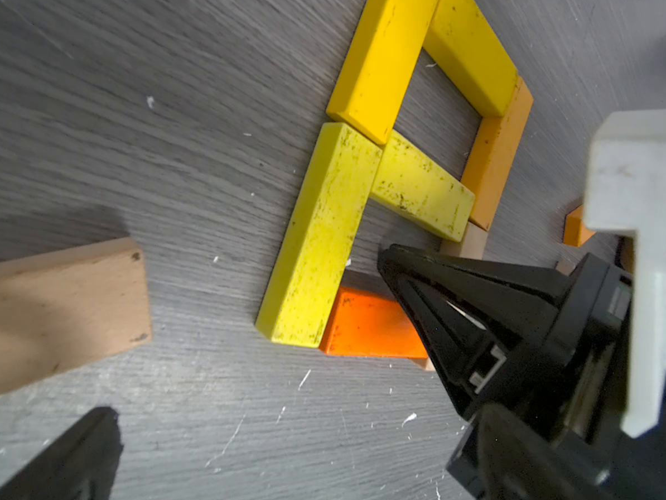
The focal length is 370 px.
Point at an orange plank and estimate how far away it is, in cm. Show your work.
Pixel: (370, 327)
Edges: (372, 356), (385, 297)
Apparent span = √((385 - 372)² + (356 - 297)²) = 60 px
Real span ≈ 2.9 cm
Depth = focal length × real span / apparent span = 370 × 2.9 / 60 = 17.9 cm
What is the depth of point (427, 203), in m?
0.198
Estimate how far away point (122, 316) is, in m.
0.113
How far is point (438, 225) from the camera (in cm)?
20.8
